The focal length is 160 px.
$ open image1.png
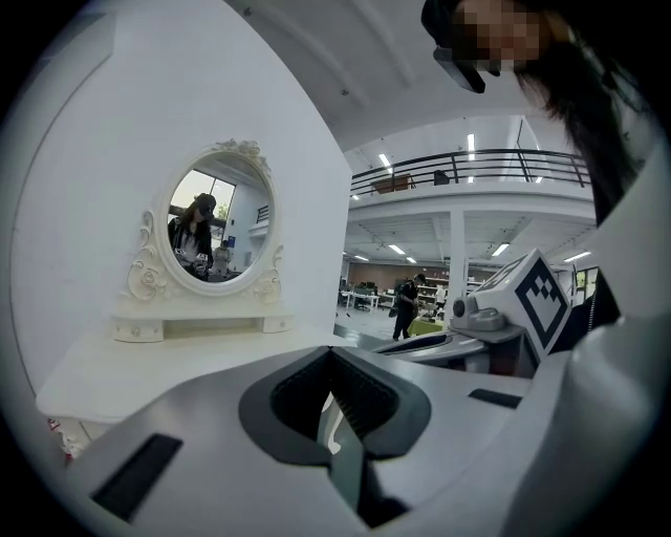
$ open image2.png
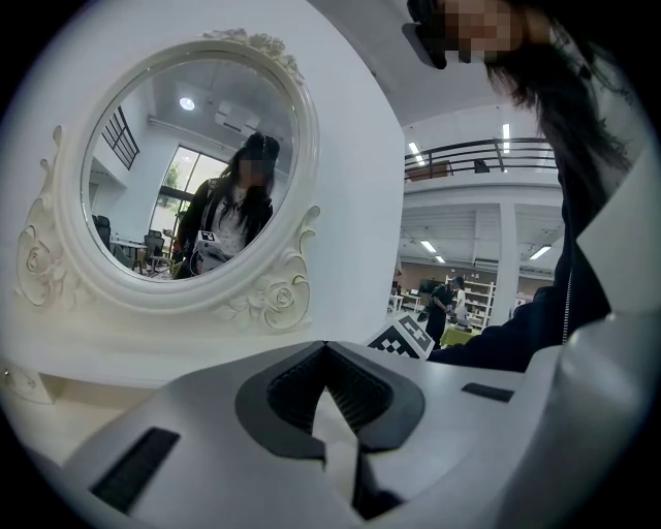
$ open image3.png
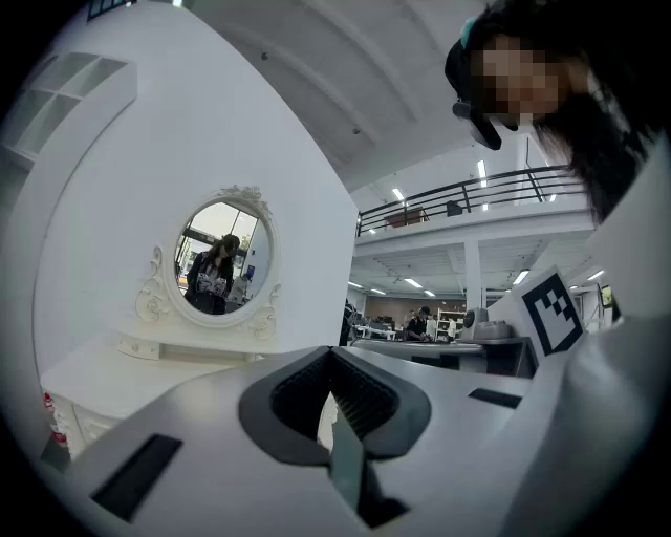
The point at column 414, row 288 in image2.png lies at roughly 5.0 meters from the camera.
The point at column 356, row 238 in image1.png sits 4.9 meters from the camera.
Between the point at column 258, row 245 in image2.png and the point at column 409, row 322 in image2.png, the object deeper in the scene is the point at column 258, row 245 in image2.png.
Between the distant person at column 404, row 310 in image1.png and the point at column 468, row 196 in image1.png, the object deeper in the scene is the distant person at column 404, row 310 in image1.png.
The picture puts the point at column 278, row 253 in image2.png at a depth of 0.3 meters.
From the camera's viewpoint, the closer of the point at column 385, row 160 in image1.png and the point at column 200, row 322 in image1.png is the point at column 200, row 322 in image1.png.
